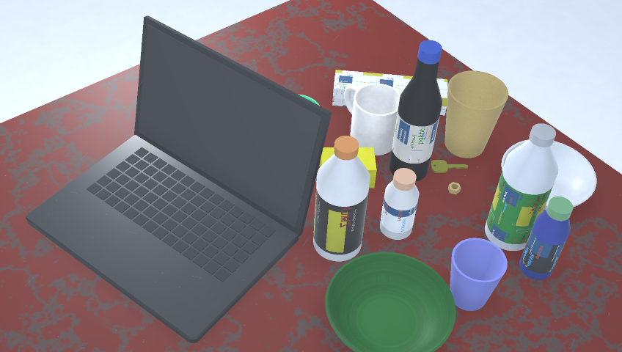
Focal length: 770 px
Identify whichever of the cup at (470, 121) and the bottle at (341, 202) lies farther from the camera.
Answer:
the cup
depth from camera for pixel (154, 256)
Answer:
1042 millimeters
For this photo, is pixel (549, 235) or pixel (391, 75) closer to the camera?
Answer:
pixel (549, 235)
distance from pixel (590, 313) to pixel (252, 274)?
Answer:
448 millimeters
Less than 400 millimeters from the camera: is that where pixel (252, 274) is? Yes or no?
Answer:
no
